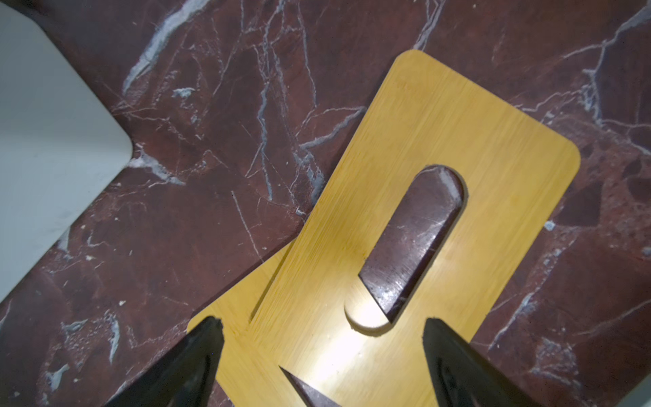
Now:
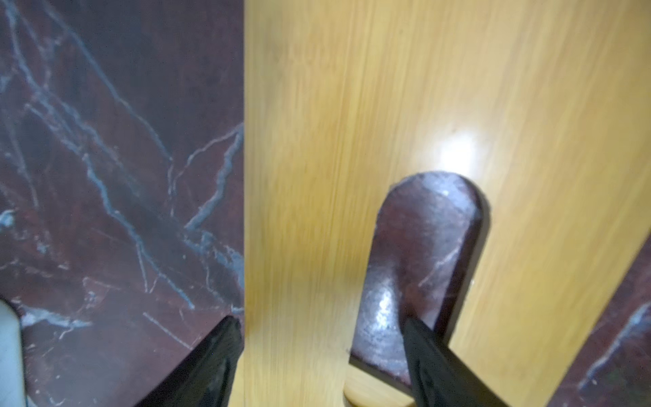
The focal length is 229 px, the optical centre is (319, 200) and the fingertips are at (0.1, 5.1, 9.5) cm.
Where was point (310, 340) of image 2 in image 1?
[345, 242]
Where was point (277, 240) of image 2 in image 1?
[357, 169]
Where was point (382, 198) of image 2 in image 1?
[420, 170]
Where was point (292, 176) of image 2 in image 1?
[381, 139]
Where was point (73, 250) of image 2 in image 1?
[214, 129]
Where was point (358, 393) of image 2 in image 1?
[354, 306]
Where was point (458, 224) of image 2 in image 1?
[449, 205]
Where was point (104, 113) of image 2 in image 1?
[294, 68]
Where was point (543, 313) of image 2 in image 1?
[480, 272]
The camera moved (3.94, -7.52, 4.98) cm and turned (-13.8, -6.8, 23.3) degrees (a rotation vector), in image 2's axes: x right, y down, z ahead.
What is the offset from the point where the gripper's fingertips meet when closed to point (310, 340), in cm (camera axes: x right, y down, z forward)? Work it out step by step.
Same point in image 1: (345, 242)
Lens distortion: small
With the camera's turn undone = (345, 242) rotated by (13.8, 6.8, -23.3) degrees = (376, 169)
Shift in y = 169 - 340 = -171 px
Pixels from centre = 169 - 200 = -31 px
Depth = (focal length * move down - pixels from centre * move ahead) / shift = (229 * (-7.52) - (-31) * 4.98) / (-171) = (-1722.08 - (-154.38)) / (-171) = -1567.7 / (-171) = 9.2 cm
Right of the camera ~ -0.4 cm
Down from the camera ~ 5.2 cm
From the fingertips = (right, down, depth) - fingertips = (-0.4, 5.2, 9.2) - (0.1, 5.1, 9.5) = (-0.5, 0.1, -0.3) cm
Between the fingers? yes
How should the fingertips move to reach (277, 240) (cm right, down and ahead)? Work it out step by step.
Same point in image 1: (357, 169)
Lens distortion: small
With the camera's turn undone = (357, 169) rotated by (13.8, 6.8, -23.3) degrees = (360, 90)
Shift in y = 90 - 240 = -150 px
Pixels from centre = 90 - 200 = -110 px
Depth = (focal length * move down - pixels from centre * move ahead) / shift = (229 * (-7.52) - (-110) * 4.98) / (-150) = (-1722.08 - (-547.8)) / (-150) = -1174.28 / (-150) = 7.8 cm
Right of the camera = (x - centre x) * depth / focal length = (277 - 319) * 7.8 / 229 = -1.4 cm
Down from the camera = (y - centre y) * depth / focal length = (240 - 200) * 7.8 / 229 = 1.4 cm
From the fingertips = (right, down, depth) - fingertips = (-1.4, 1.4, 7.8) - (0.1, 5.1, 9.5) = (-1.5, -3.7, -1.7) cm
Between the fingers? no
